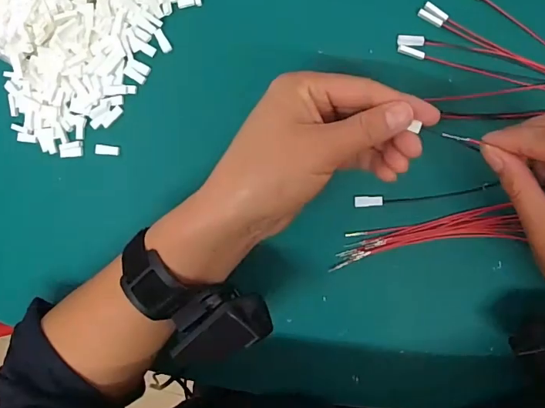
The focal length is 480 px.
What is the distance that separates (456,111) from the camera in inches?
12.80

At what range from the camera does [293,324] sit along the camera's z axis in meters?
0.347

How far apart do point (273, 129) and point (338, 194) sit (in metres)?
0.108

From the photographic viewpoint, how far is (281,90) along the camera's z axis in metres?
0.253

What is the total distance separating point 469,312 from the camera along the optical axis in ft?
1.088

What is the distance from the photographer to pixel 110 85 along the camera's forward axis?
34.1 centimetres

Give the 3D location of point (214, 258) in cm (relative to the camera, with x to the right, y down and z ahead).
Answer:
(-3.3, 3.1, 26.9)

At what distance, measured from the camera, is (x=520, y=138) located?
0.224 metres

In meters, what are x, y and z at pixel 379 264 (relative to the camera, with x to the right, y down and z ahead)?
(0.077, 0.044, 0.335)

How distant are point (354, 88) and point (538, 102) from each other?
0.561 ft

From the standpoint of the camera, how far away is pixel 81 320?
28.7 cm

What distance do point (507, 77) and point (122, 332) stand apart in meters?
0.324

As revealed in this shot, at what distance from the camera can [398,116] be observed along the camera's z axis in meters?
0.247

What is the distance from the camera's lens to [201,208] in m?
0.255

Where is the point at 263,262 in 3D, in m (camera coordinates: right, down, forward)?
(-0.007, 0.043, 0.349)
